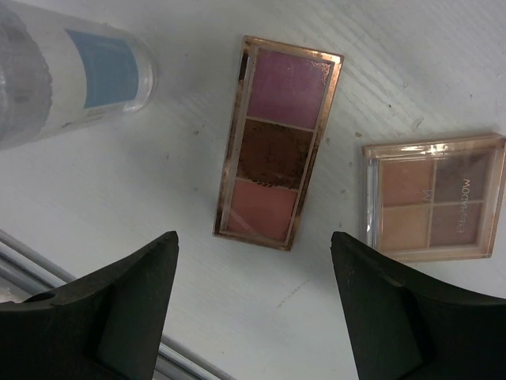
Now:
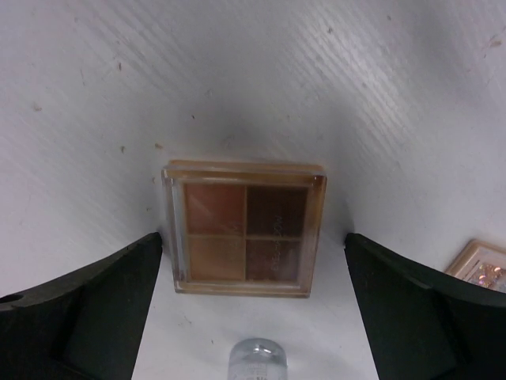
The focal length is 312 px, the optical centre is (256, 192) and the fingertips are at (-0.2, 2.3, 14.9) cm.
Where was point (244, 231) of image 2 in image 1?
[431, 199]
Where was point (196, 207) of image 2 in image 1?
[391, 182]
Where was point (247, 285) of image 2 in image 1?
[430, 250]
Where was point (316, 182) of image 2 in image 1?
[499, 146]
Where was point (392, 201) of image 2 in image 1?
out of view
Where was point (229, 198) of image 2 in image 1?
[420, 171]
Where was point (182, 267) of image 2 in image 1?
[373, 240]
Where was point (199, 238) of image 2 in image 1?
[392, 210]
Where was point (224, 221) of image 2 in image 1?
[415, 192]
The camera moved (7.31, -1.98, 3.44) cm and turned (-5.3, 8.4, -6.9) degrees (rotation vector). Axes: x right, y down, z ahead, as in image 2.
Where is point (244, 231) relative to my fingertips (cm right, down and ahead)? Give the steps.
Same point in image 1: (431, 199)
Lens distortion: small
Corrected for the turn = (431, 199) rotated by (5.3, -8.4, 6.9) degrees = (375, 188)
Disparity in x = 375 - 244 = 131 px
Pixels from centre = 375 - 256 = 119 px
Depth = (focal length · move right - pixels from centre · move ahead) / disparity = (312 · 7.31 - 119 · 3.44) / 131 = (2280.72 - 409.36) / 131 = 1871.36 / 131 = 14.3 cm
Right of the camera = (x - centre x) · depth / focal length = (244 - 256) · 14.3 / 312 = -0.6 cm
Down from the camera = (y - centre y) · depth / focal length = (231 - 192) · 14.3 / 312 = 1.8 cm
Offset = (right, down, depth) - fingertips = (-0.6, 1.8, 14.3) - (-0.2, 2.3, 14.9) = (-0.4, -0.5, -0.6) cm
If I closed now, would that point be between the fingertips? yes
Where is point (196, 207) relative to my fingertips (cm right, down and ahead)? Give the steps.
Same point in image 1: (391, 182)
Lens distortion: small
Corrected for the turn = (391, 182) rotated by (5.3, -8.4, 6.9) degrees = (342, 167)
Disparity in x = 342 - 196 = 146 px
Pixels from centre = 342 - 256 = 86 px
Depth = (focal length · move right - pixels from centre · move ahead) / disparity = (312 · 7.31 - 86 · 3.44) / 146 = (2280.72 - 295.84) / 146 = 1984.88 / 146 = 13.6 cm
Right of the camera = (x - centre x) · depth / focal length = (196 - 256) · 13.6 / 312 = -2.6 cm
Down from the camera = (y - centre y) · depth / focal length = (207 - 192) · 13.6 / 312 = 0.7 cm
Offset = (right, down, depth) - fingertips = (-2.6, 0.7, 13.6) - (-0.2, 2.3, 14.9) = (-2.4, -1.6, -1.3) cm
If I closed now, would that point be between the fingertips? no
